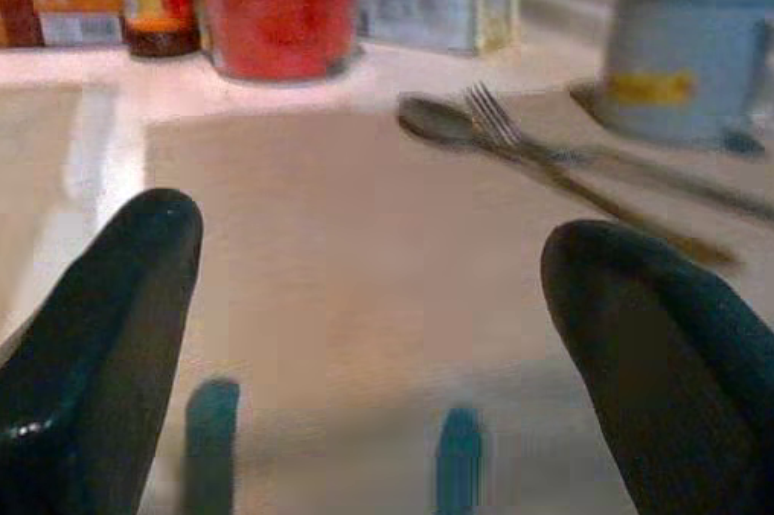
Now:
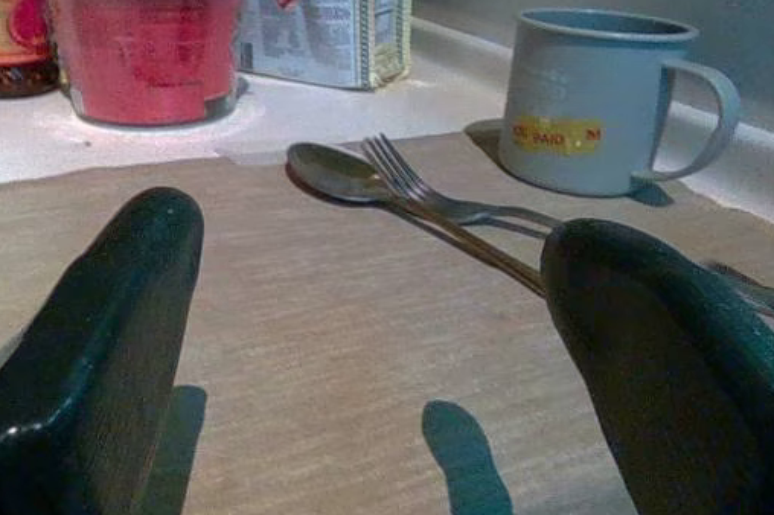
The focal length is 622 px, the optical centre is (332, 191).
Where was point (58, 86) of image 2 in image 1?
[201, 48]
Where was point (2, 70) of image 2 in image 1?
[156, 35]
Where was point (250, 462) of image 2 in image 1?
[360, 314]
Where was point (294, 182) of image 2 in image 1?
[402, 128]
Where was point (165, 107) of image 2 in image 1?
[292, 65]
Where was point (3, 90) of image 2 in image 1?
[157, 52]
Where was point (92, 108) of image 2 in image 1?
[230, 66]
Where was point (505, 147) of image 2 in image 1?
[599, 99]
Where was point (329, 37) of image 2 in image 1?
[441, 3]
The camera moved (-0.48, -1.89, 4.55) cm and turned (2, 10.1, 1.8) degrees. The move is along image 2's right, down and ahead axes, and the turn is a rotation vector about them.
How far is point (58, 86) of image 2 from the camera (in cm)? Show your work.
Match in image 1: (201, 48)
Lens distortion: small
Corrected for the turn = (201, 48) rotated by (-2, -10.1, -1.8) degrees = (78, 70)
Parallax in x = 78 - 58 = 20 px
Pixels from centre = 78 - 332 = -254 px
Depth = (focal length · move right - pixels from centre · move ahead) / parallax = (622 · (-0.48) - (-254) · 4.55) / 20 = (-298.56 - (-1155.7)) / 20 = 857.14 / 20 = 42.9 cm
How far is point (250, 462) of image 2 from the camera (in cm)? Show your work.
Match in image 1: (360, 314)
Lens distortion: small
Corrected for the turn = (360, 314) rotated by (-2, -10.1, -1.8) degrees = (254, 339)
Parallax in y = 339 - 462 = -123 px
Pixels from centre = 339 - 191 = 148 px
Depth = (focal length · move down - pixels from centre · move ahead) / parallax = (622 · (-1.89) - 148 · 4.55) / (-123) = (-1175.58 - 673.4) / (-123) = -1848.98 / (-123) = 15.0 cm
